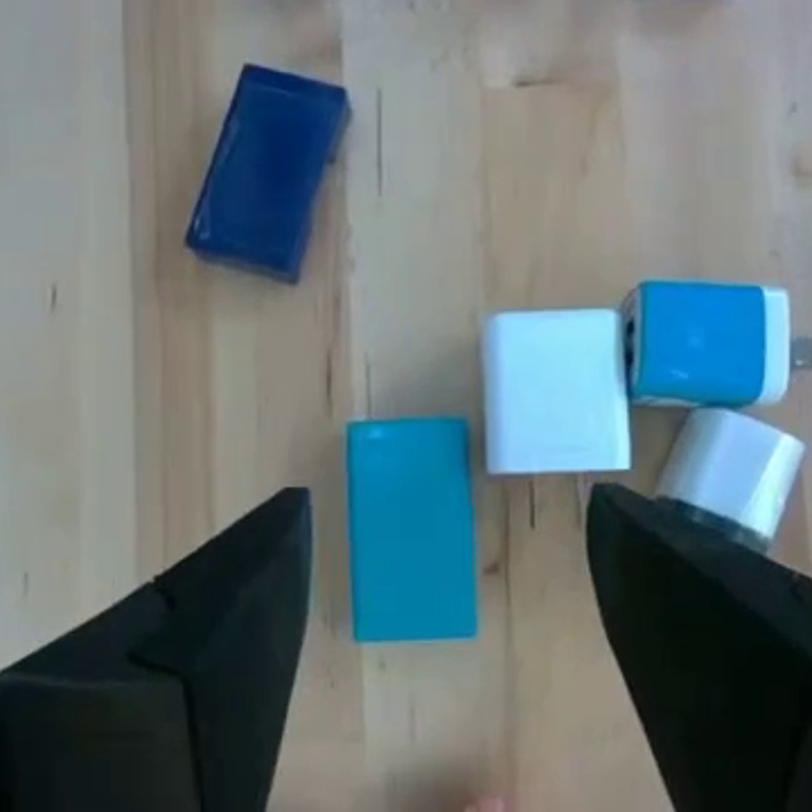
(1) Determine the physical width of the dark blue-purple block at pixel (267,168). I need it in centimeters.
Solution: 3.4 cm
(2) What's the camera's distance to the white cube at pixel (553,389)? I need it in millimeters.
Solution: 201 mm
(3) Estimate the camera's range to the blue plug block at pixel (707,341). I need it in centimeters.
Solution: 19.5 cm
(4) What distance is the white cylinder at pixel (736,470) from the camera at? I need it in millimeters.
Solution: 192 mm
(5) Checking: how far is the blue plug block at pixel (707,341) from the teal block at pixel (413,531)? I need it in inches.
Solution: 3.8 in
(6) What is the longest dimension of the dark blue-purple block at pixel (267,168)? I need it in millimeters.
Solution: 63 mm
